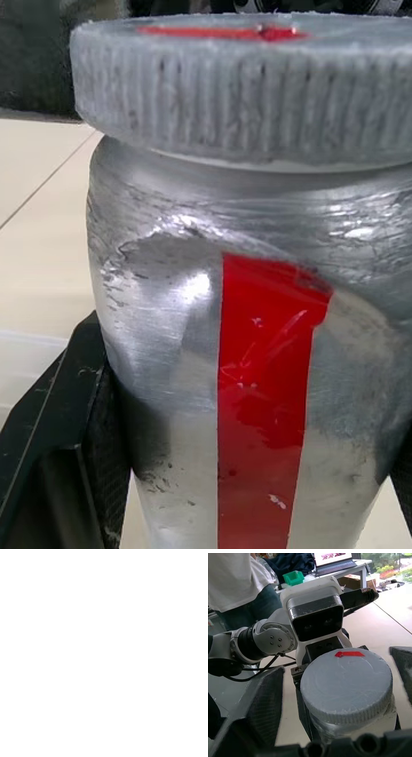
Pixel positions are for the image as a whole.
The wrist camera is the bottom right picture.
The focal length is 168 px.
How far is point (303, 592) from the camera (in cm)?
12.6
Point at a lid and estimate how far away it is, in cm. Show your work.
Pixel: (345, 685)
Endpoints: (300, 689), (391, 683)
Size in pixels = sqrt((391 - 300)^2 + (689 - 683)^2) = 91 px
True size: about 4.5 cm
Depth = focal length * true size / size in pixels = 168 * 4.5 / 91 = 8.3 cm
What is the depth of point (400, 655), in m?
0.089
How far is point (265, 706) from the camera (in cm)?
7.2
